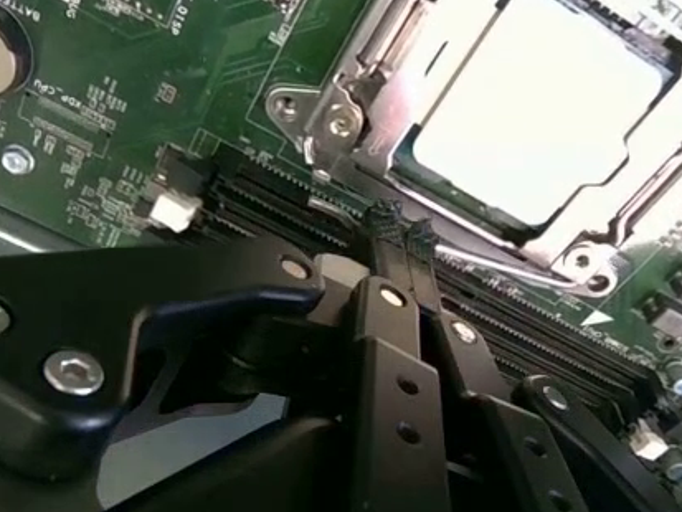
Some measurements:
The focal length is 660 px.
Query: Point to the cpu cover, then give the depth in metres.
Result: (380,43), 0.14 meters
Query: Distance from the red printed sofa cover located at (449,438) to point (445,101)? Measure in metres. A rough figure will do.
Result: I can't see the red printed sofa cover here.
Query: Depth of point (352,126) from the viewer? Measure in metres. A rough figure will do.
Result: The depth is 0.15 meters.
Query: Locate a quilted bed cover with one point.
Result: I don't see a quilted bed cover.
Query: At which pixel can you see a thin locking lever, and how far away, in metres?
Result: (509,266), 0.17 meters
